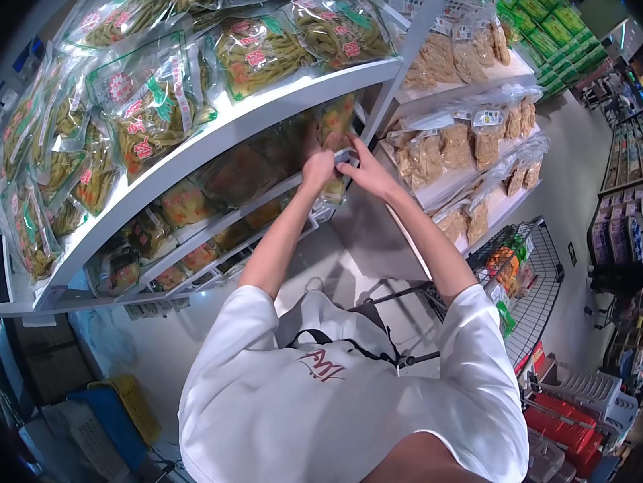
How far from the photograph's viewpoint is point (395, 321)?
1.494m

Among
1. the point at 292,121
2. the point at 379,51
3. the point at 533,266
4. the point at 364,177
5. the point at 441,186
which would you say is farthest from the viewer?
the point at 533,266

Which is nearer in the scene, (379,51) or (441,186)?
(379,51)

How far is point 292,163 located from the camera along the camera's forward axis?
517 mm

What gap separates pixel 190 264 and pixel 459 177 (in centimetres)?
85.5

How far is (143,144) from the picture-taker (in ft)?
0.686

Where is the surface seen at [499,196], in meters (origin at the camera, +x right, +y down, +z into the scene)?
(0.662, -0.174, 0.737)

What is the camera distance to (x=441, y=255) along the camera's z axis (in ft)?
1.116

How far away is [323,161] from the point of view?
0.422 meters

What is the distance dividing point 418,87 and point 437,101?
120 mm

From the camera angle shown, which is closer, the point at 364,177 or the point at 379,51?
the point at 379,51

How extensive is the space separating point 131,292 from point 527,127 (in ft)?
4.462

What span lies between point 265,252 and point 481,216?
65.7cm

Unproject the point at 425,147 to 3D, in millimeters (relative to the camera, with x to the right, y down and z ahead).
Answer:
(234, -214, 494)

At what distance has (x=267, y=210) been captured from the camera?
76.9 cm

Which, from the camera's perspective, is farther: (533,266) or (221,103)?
(533,266)

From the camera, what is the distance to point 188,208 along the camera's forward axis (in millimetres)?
482

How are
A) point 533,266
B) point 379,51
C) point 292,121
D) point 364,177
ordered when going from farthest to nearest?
point 533,266, point 292,121, point 364,177, point 379,51

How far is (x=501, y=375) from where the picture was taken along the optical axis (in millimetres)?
206

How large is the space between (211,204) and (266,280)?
258mm

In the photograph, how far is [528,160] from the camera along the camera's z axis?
25.18 inches

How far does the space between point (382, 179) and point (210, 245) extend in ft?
1.977

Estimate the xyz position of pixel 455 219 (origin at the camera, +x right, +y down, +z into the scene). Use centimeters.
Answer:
(38.2, -6.6, 63.2)
